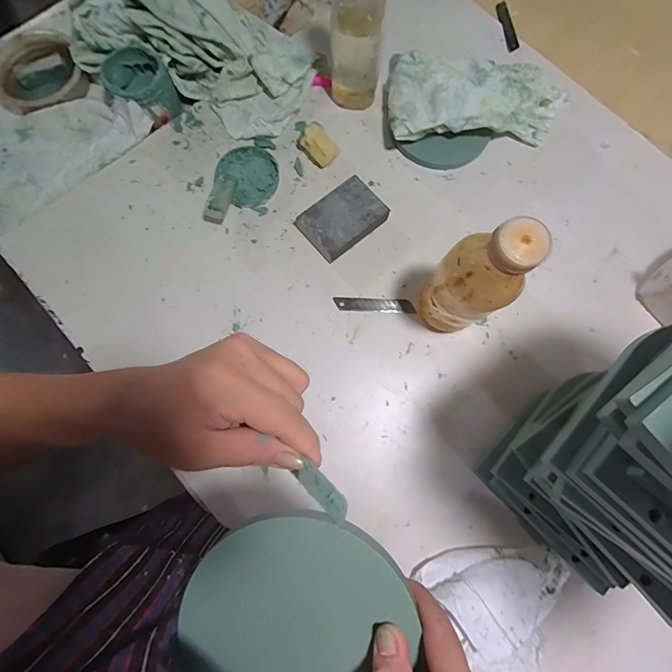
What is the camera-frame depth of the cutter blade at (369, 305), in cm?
47.3
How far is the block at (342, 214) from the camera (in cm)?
48.0
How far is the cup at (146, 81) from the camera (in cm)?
50.0
